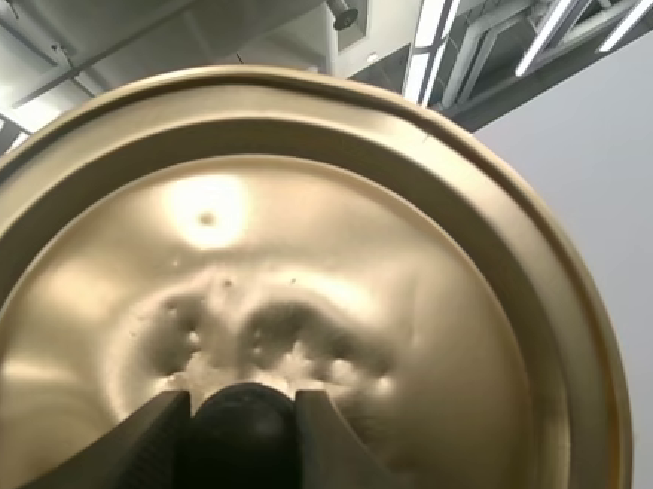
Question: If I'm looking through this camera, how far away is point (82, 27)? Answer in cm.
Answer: 205.7 cm

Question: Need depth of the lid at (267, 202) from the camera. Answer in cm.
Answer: 14.8 cm

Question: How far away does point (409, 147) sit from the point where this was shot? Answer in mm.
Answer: 143 mm

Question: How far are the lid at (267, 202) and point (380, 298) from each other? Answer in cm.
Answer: 3.7 cm

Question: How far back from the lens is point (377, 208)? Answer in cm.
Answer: 14.9 cm

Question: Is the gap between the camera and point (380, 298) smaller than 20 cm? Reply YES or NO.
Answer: YES

